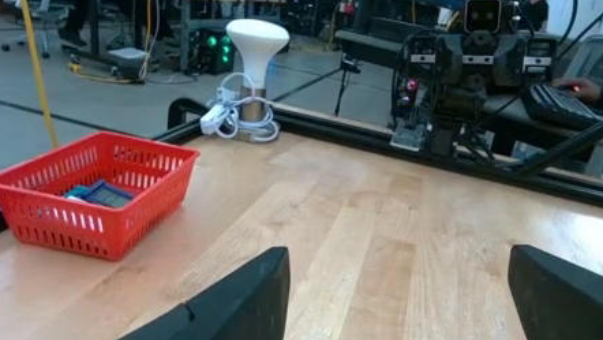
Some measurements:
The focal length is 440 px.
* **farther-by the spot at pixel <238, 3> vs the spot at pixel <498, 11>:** 455.3 centimeters
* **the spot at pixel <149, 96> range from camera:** 379.2 centimeters
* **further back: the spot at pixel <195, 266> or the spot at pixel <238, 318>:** The spot at pixel <195, 266>
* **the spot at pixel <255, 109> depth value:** 71.8 centimeters
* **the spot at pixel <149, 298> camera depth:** 35.0 centimeters
